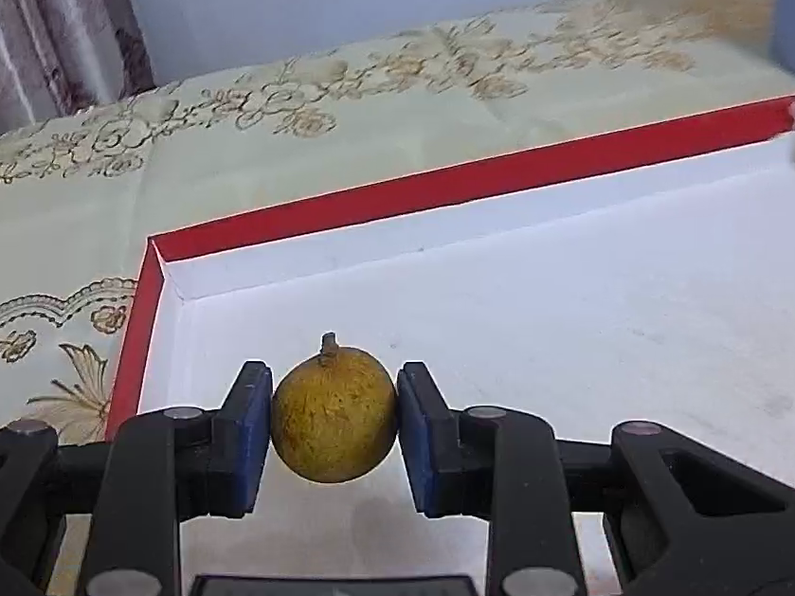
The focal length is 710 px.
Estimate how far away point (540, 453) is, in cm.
8.9
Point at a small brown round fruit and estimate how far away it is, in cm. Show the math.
Position in the image: (336, 402)
Edges: (290, 372), (381, 460)
Size in the image = sqrt((381 - 290)**2 + (460 - 372)**2) = 127 px
Physical size ~ 2.5 cm
Distance from the camera = focal length * physical size / size in the image = 710 * 2.5 / 127 = 14.0 cm
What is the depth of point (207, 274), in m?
0.303
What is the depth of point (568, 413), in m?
0.219
